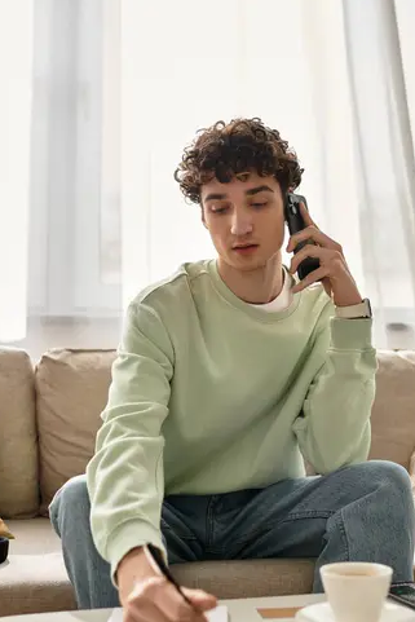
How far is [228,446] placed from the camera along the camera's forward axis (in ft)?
5.48

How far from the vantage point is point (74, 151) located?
8.83 ft

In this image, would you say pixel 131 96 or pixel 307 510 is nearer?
pixel 307 510

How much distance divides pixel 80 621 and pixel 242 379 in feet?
2.10

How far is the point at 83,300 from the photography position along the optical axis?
2654 millimetres

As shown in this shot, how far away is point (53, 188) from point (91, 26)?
0.50 metres

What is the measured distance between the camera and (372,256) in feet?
9.37

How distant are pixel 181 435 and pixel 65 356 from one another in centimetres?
84

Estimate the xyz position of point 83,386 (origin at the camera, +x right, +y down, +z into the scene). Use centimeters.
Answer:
(-31, 19, 235)

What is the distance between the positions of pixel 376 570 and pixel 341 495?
0.49m

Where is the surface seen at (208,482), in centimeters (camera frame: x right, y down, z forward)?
(0, 30, 163)

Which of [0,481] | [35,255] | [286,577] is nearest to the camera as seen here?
[286,577]

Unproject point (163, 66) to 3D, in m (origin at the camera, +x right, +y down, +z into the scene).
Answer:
(-0.13, -0.72, 2.77)

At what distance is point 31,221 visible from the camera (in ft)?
8.65

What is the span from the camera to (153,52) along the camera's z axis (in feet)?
9.08

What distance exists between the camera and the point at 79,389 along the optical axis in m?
2.35

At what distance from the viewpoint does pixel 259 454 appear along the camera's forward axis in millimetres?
1656

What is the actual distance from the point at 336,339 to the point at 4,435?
3.20 feet

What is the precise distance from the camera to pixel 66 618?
111 cm

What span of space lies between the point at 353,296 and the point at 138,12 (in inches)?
57.9

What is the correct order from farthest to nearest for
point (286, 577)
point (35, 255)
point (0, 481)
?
point (35, 255)
point (0, 481)
point (286, 577)

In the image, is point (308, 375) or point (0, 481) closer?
point (308, 375)
